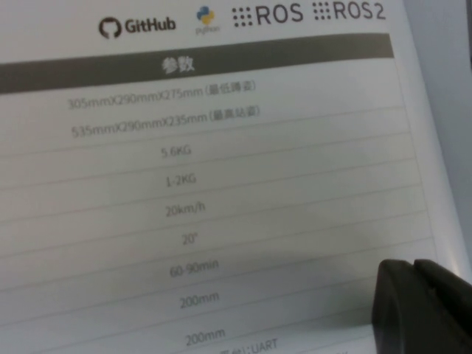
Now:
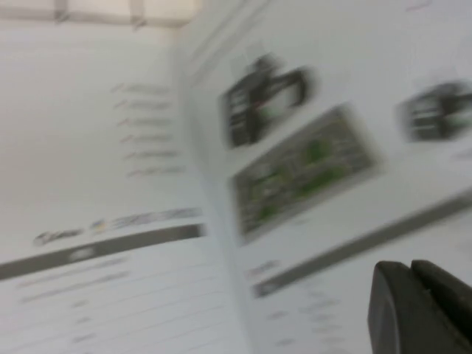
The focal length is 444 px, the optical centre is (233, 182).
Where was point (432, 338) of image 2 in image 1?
on the gripper
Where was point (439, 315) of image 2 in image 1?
on the gripper
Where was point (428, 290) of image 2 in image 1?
on the gripper
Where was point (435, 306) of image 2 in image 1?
on the gripper
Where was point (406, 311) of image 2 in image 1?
on the gripper
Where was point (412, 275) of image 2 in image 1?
on the gripper
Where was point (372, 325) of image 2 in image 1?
on the gripper
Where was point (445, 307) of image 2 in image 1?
on the gripper
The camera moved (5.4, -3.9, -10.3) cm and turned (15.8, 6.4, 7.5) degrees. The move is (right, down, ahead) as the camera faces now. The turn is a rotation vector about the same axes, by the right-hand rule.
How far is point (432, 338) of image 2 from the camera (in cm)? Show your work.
Same point in image 1: it moves with the camera, so can't triangulate
Depth by eye ~ 7.6 cm
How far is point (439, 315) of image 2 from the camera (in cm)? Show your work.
Same point in image 1: it moves with the camera, so can't triangulate
Depth by eye ~ 8.4 cm
